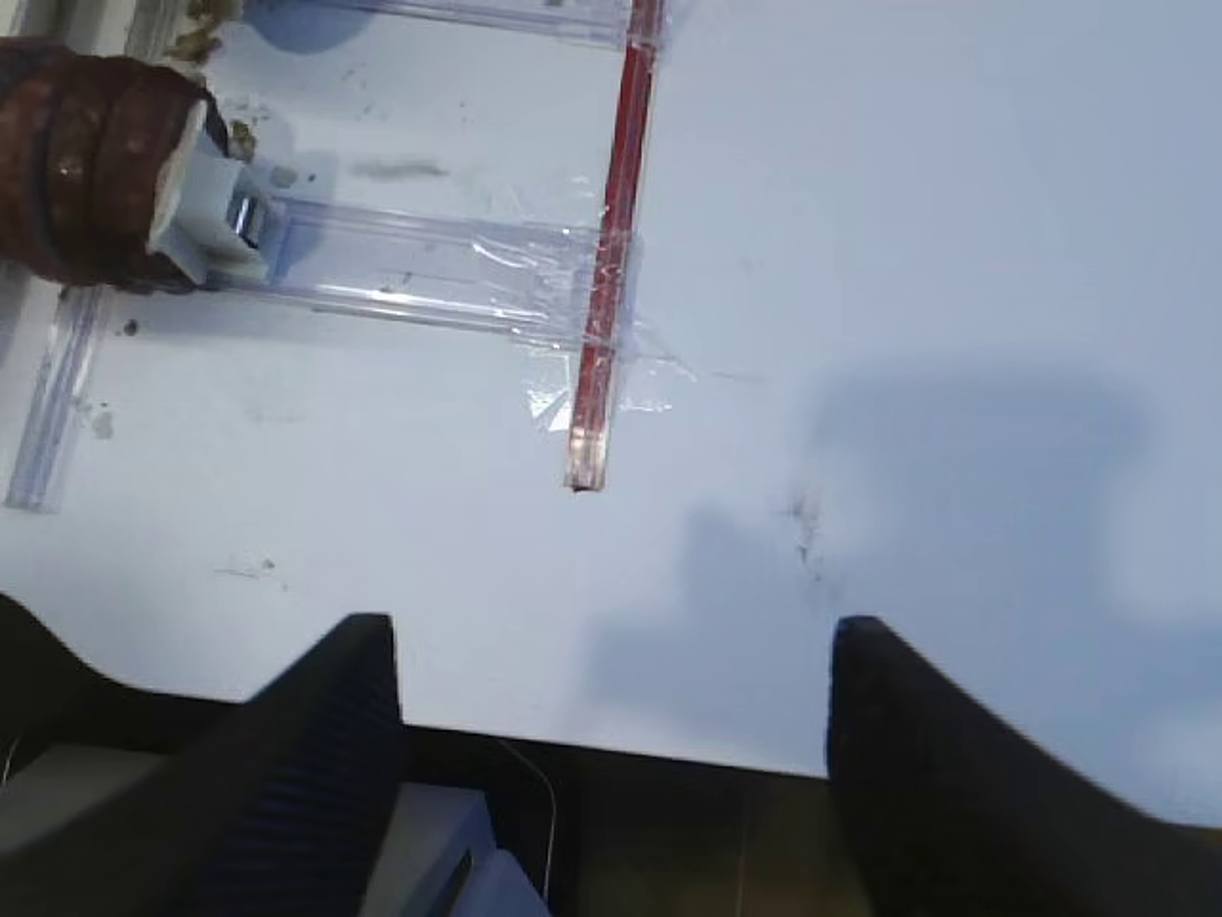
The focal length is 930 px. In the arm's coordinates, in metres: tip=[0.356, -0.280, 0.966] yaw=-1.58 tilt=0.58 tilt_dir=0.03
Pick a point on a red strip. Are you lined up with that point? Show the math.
Red strip: pixel (596, 381)
Spot straight below the gripper: (622, 646)
Error right in the picture ≈ -0.009 m
Error up in the picture ≈ 0.084 m
Picture right, in the arm's axes = (cos(yaw), sin(yaw)) = (cos(-1.58), sin(-1.58)) = (-0.009, -1.000)
Picture up, in the arm's axes = (-sin(yaw), cos(yaw)) = (1.000, -0.009)
Move = error right × picture right + error up × picture up = -0.009 × (-0.009, -1.000) + 0.084 × (1.000, -0.009) = (0.084, 0.008) m
Goal = tip + move = (0.356, -0.280) + (0.084, 0.008) = (0.440, -0.272) m
Length of the move = √(0.084² + 0.008²) = 0.084 m
Lined up (within 0.02 m)? 0.084 ≥ 0.02, so no
